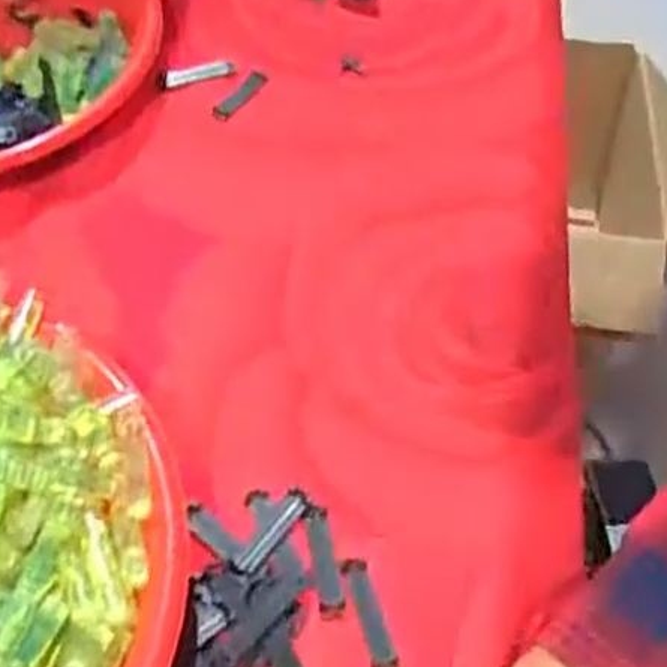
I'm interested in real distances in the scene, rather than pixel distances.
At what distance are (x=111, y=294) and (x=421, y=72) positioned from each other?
0.794ft

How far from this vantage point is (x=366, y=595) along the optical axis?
0.40 metres

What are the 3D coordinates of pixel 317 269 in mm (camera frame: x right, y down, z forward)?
(-8, -32, 510)

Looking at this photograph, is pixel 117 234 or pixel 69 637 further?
pixel 117 234

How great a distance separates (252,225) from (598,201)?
84.1cm

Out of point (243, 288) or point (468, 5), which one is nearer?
point (243, 288)

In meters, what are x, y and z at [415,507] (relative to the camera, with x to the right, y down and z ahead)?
(0.032, 0.069, 0.430)

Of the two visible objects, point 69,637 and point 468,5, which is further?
point 468,5

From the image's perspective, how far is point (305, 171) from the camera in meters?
0.55

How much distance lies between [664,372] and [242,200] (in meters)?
0.78

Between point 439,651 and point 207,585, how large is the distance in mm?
88

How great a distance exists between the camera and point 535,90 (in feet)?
2.02

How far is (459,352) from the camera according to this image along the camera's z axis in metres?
0.48

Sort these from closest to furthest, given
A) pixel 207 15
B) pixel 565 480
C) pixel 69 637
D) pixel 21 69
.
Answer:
pixel 69 637 < pixel 565 480 < pixel 21 69 < pixel 207 15

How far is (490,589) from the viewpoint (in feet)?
1.36

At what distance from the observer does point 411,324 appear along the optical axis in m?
0.49

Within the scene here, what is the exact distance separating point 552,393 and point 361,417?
91mm

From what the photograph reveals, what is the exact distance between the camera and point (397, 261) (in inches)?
20.36

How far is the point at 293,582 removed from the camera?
1.324 ft

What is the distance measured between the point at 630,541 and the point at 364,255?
0.666ft

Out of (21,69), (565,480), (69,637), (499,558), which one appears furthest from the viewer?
(21,69)

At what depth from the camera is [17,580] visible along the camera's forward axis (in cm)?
36.4

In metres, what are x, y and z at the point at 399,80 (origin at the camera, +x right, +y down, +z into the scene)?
(0.038, -0.147, 0.604)
